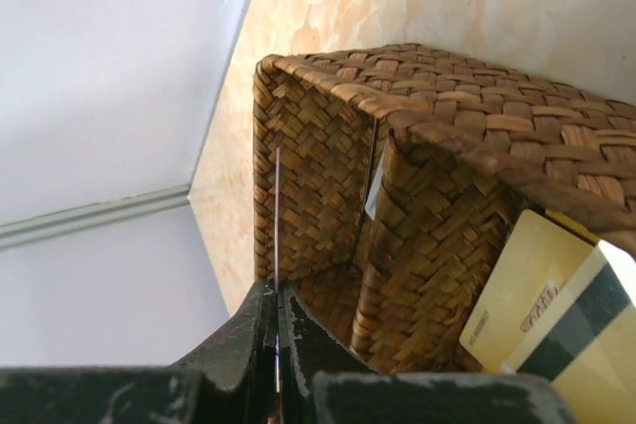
(1) In a sideways sweep starting at the far right edge of the camera view, does the gripper line up with the gold card near [546, 252] after or before its current spot?
Solution: before
(2) What sign is the basket near [498, 140]'s horizontal offset from centre if rightward counts as positive, negative or positive?
Solution: positive
(3) Should a stitched panorama frame go on the left or right edge to reveal more space on the gold card near [546, 252]'s side of the gripper?
Solution: right
